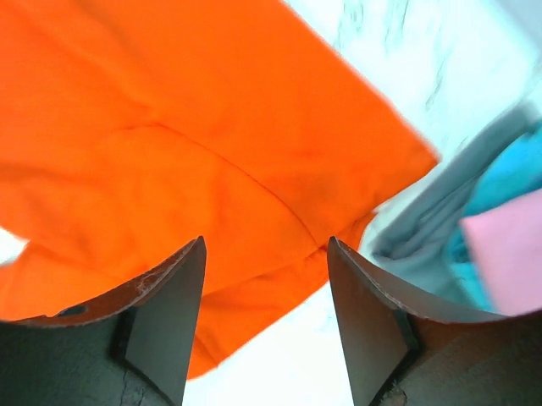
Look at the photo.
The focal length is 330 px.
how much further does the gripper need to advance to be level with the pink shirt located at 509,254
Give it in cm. Roughly 4.6 cm ahead of the tips.
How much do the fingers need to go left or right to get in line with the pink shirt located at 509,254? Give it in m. Roughly 0.179 m right.
